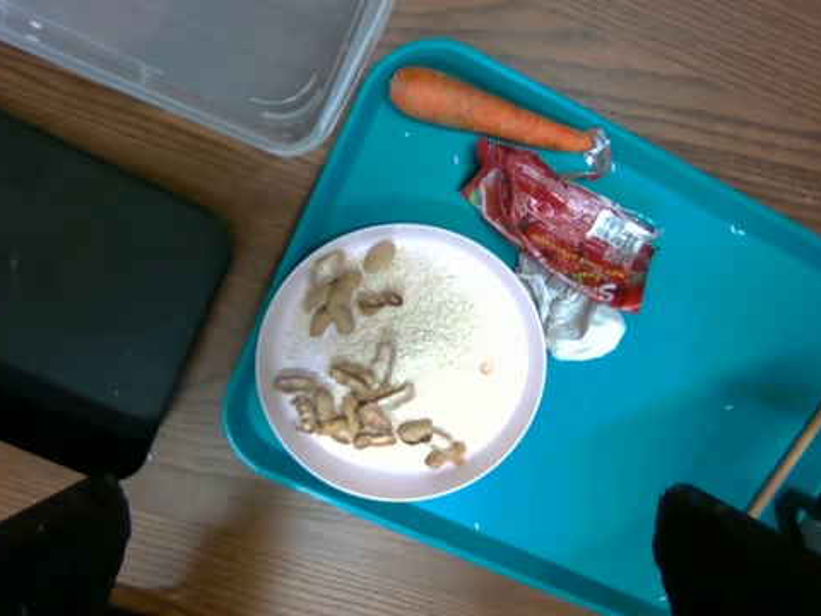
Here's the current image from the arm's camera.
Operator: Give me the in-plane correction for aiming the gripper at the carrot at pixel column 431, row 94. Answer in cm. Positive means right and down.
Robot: (2.2, -4.3)
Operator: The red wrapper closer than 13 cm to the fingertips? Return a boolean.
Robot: false
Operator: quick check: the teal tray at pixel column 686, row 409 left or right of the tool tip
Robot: right
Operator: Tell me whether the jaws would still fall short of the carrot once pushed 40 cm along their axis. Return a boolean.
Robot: false
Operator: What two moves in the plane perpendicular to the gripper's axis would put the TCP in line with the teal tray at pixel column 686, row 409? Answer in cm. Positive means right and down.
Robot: (21.0, 16.6)
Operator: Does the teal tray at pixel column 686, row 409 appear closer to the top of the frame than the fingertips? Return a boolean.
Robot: true
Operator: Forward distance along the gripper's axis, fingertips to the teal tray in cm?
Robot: 25.2
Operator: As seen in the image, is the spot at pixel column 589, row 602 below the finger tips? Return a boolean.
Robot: true
